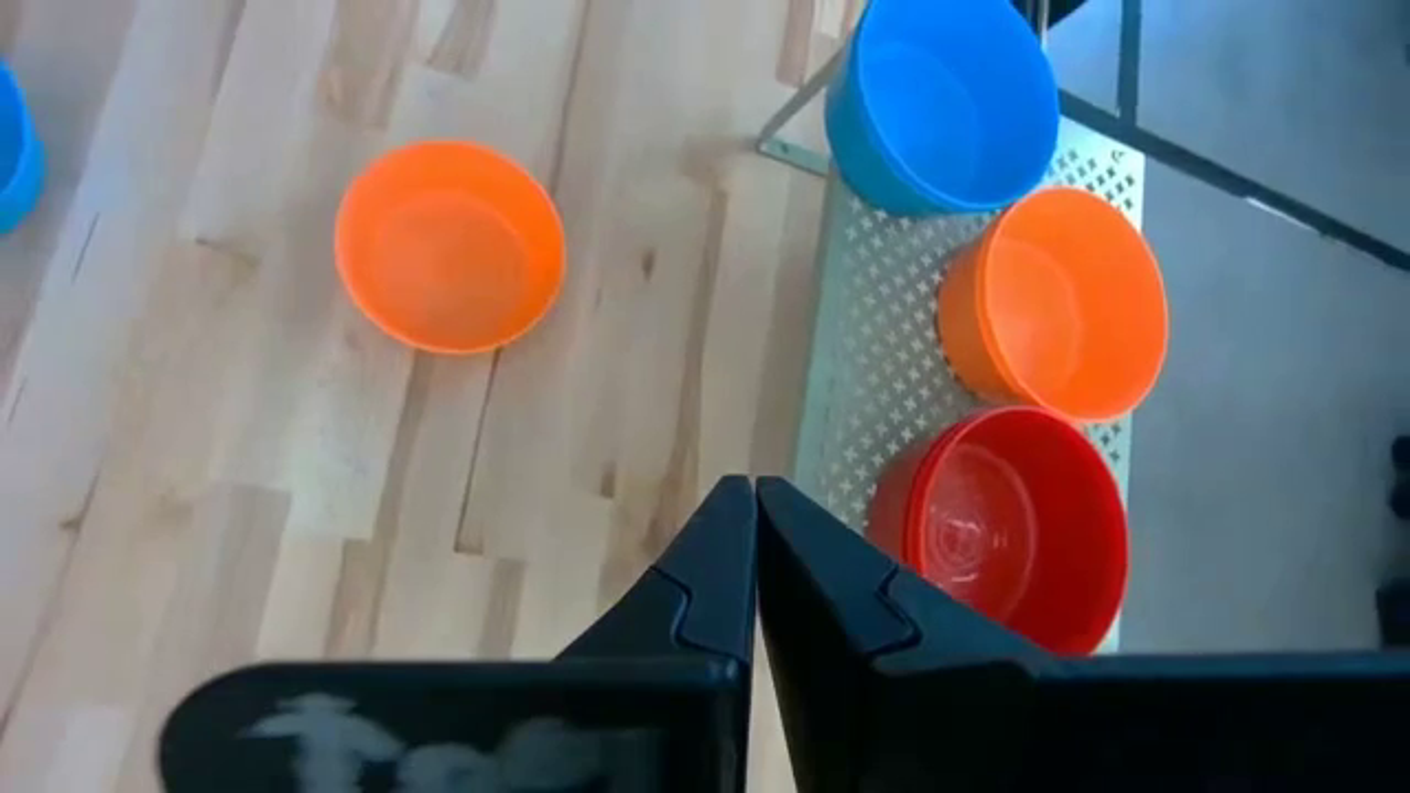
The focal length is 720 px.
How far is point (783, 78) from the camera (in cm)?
53.4
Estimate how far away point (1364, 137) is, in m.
2.405
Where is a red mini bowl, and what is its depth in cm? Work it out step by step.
Pixel: (996, 505)
Edges: (913, 447), (1125, 582)
Size in pixels = √((1125 - 913)² + (582 - 447)²) = 251 px
Actual size ≈ 11.9 cm
Depth = focal length · actual size / size in pixels = 720 · 11.9 / 251 = 34.1 cm
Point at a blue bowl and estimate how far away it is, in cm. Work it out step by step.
Pixel: (941, 95)
Edges: (827, 107), (1058, 107)
Size in pixels = 1058 - 827 = 231 px
Actual size ≈ 11.9 cm
Depth = focal length · actual size / size in pixels = 720 · 11.9 / 231 = 37.1 cm
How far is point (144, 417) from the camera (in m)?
0.367
